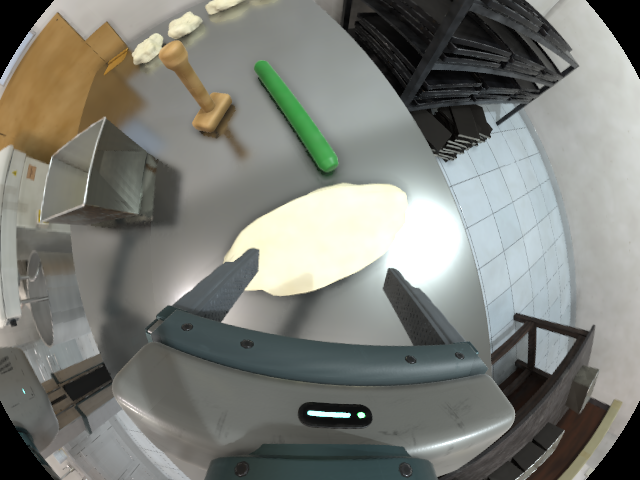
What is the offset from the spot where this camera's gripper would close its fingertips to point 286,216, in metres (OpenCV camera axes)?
(-0.054, -0.065, 0.119)

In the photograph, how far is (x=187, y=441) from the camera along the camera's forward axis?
0.093ft

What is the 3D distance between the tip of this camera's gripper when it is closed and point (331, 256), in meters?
0.117

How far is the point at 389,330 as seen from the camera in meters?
0.330

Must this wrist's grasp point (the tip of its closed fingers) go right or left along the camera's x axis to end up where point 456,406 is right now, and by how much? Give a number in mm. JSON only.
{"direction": "right", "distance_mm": 38}

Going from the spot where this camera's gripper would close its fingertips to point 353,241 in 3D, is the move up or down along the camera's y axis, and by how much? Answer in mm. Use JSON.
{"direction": "up", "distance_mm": 27}

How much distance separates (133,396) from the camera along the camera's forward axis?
0.098ft

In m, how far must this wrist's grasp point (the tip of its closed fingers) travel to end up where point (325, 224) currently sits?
0.130

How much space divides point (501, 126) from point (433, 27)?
161.5 cm

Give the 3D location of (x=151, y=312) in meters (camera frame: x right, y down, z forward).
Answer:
(-0.333, 0.143, 0.319)

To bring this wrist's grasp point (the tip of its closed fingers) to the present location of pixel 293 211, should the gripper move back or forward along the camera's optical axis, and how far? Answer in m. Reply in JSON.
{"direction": "forward", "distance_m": 0.120}

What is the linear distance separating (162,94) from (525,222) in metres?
2.332

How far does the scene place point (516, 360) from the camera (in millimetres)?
1159

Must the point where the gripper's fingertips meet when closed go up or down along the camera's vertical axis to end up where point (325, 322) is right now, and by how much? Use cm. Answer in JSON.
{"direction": "down", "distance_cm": 10.3}

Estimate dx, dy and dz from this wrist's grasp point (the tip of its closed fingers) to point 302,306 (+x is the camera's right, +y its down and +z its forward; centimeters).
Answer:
(-3.0, 7.6, 12.3)

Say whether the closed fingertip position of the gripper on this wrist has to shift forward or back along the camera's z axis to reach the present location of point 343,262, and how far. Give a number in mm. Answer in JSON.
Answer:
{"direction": "forward", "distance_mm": 116}

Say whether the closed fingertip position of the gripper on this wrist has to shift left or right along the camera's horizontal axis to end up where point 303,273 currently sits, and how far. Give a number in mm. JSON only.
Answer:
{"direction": "left", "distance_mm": 28}

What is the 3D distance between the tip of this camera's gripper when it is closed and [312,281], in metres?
0.120

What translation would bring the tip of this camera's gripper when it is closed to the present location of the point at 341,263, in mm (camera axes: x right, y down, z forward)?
(30, 6, 116)

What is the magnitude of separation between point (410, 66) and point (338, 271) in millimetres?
897
